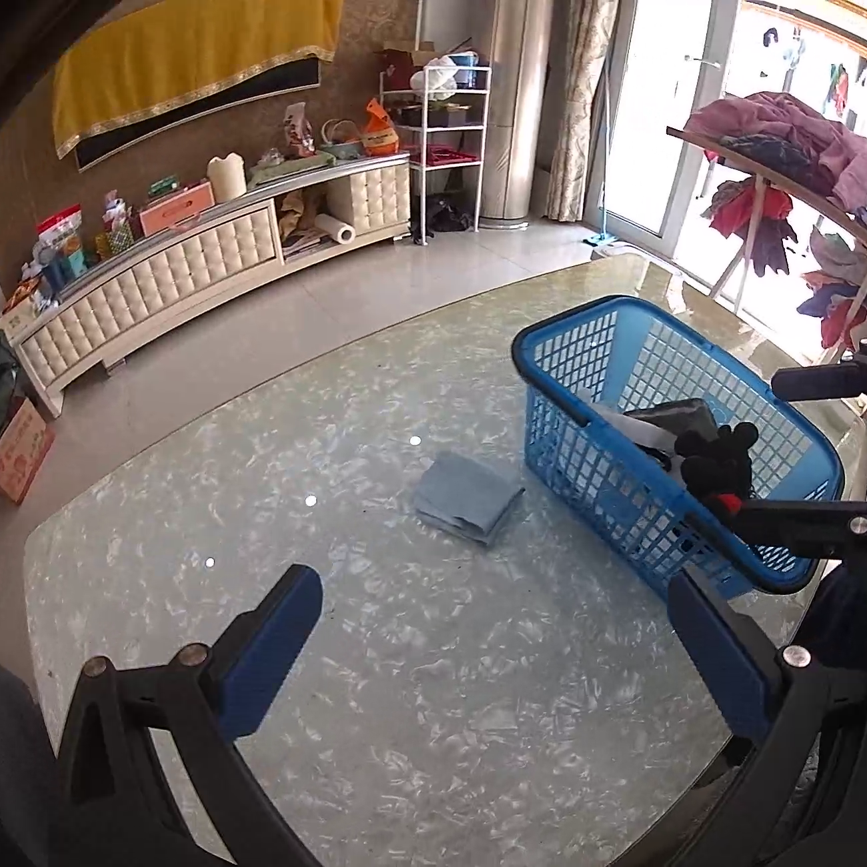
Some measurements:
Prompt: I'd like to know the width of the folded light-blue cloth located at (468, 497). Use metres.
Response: 0.087 metres

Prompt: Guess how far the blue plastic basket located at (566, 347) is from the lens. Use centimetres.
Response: 33.5 centimetres

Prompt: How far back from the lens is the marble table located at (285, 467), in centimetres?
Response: 35.9 centimetres

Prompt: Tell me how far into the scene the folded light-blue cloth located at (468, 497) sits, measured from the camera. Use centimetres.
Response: 34.2 centimetres

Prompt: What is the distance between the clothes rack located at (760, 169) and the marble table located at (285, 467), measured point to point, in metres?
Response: 0.855 metres

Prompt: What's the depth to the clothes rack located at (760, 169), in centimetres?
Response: 47.8 centimetres

